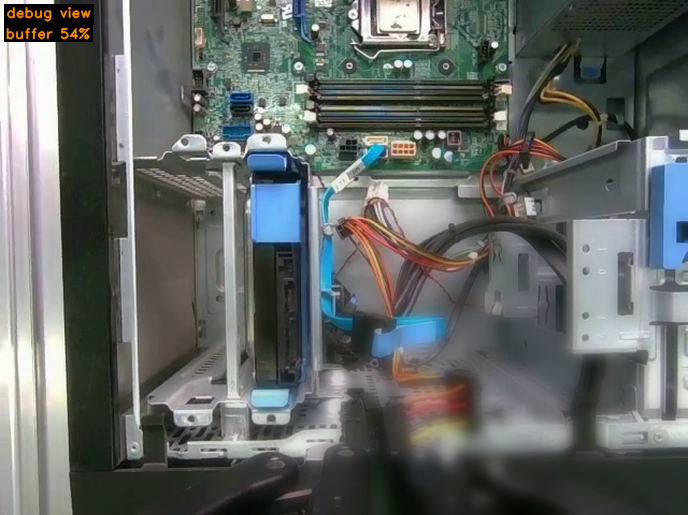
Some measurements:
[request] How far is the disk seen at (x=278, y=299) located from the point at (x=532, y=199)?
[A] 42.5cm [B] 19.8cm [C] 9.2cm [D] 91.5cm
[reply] [B] 19.8cm
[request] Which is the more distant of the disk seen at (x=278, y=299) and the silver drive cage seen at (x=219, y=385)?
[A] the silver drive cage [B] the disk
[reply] [A] the silver drive cage
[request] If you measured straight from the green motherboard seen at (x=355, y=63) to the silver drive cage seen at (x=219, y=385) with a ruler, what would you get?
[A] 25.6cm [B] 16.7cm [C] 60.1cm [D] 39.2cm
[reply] [A] 25.6cm
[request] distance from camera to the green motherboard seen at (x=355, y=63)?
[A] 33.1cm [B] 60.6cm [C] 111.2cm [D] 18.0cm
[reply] [A] 33.1cm
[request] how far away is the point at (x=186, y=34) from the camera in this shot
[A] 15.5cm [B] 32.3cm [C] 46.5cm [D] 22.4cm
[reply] [B] 32.3cm
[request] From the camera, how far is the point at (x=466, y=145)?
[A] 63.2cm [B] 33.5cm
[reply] [B] 33.5cm
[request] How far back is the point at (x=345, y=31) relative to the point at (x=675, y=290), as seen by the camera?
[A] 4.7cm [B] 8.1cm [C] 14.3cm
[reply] [C] 14.3cm
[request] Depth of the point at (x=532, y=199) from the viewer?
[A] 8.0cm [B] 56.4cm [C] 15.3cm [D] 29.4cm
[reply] [D] 29.4cm
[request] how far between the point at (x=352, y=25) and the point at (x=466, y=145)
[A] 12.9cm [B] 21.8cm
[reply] [A] 12.9cm
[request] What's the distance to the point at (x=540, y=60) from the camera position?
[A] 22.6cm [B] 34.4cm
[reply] [B] 34.4cm
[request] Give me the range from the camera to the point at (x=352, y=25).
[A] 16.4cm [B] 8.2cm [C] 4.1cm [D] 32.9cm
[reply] [D] 32.9cm
